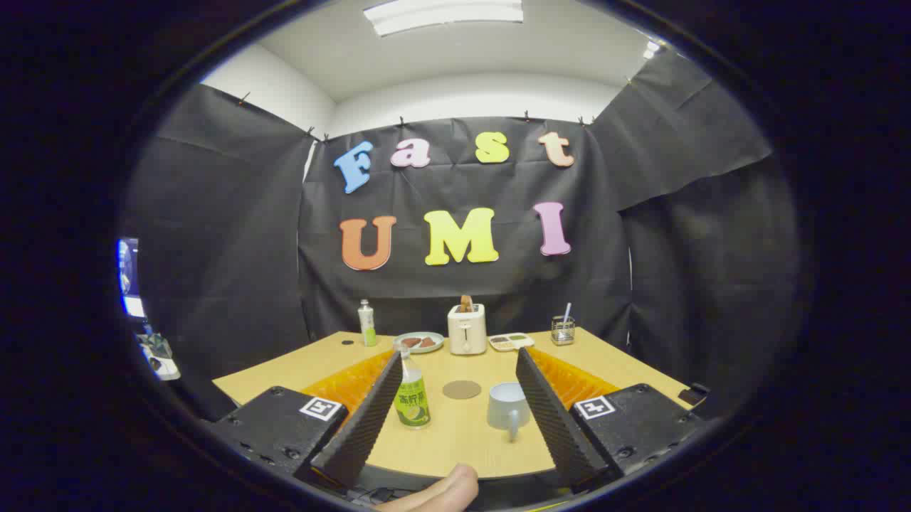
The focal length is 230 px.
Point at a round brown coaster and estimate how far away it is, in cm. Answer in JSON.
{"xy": [462, 389], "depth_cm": 46.2}
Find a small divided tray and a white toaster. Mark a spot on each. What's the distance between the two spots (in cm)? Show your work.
Small divided tray: pixel (510, 342), depth ≈ 76.6 cm
White toaster: pixel (467, 328), depth ≈ 69.8 cm
Gap in the image plane ≈ 18.2 cm
Depth gap = 76.6 − 69.8 = 6.8 cm
Straight-line distance = √(gap in the image plane² + depth gap²) = √(18.2² + 6.8²) = 19.4 cm
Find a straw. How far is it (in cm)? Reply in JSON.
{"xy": [567, 311], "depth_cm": 76.9}
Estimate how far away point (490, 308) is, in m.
1.012
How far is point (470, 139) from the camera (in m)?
1.141
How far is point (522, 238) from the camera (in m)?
1.053
